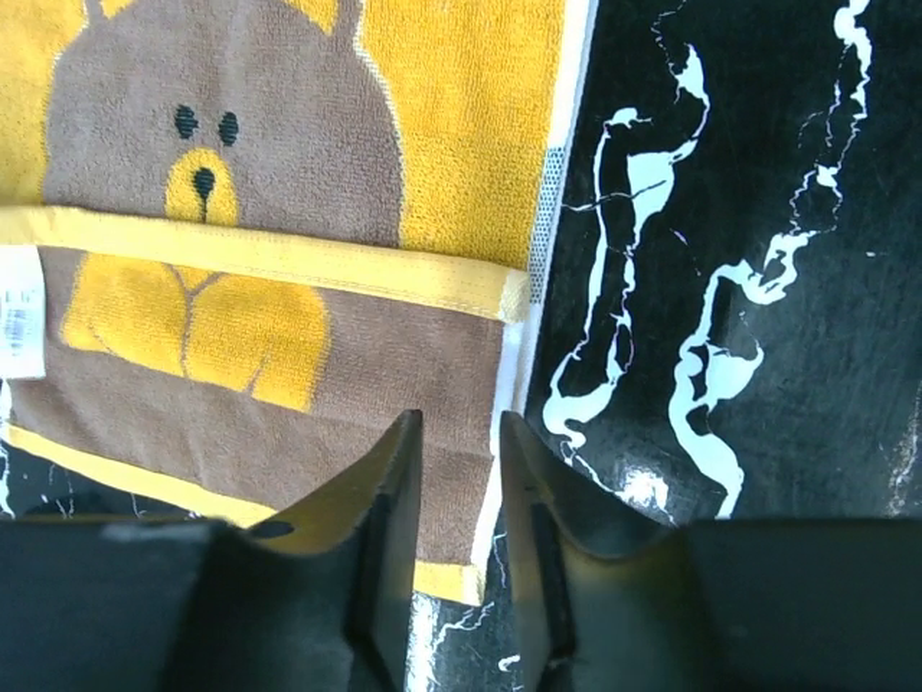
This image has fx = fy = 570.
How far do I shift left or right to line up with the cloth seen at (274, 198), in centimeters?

6.4 centimeters left.

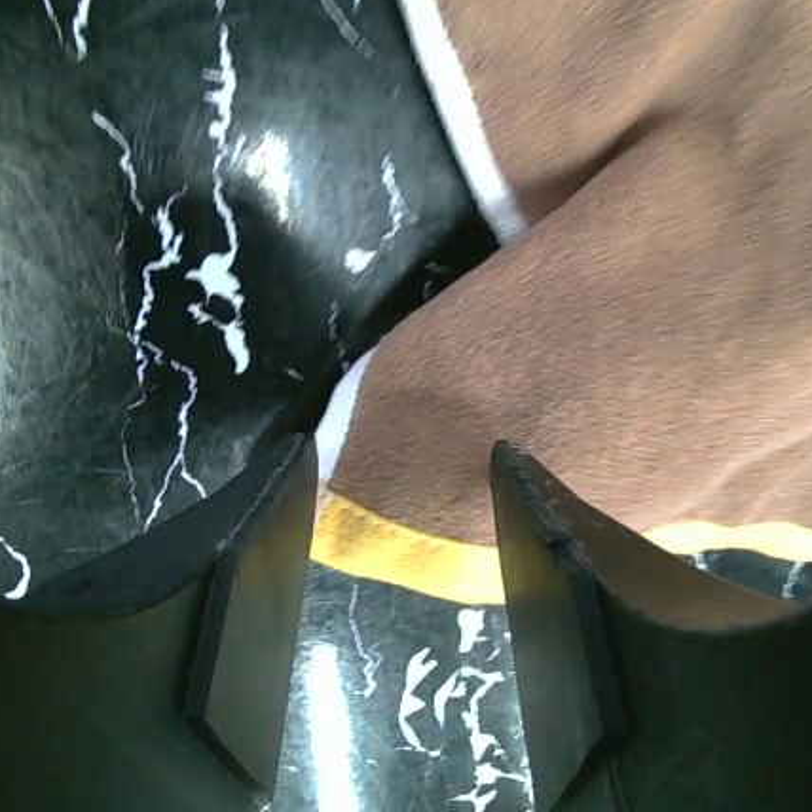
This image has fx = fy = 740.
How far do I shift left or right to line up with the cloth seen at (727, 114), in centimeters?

7.4 centimeters right.

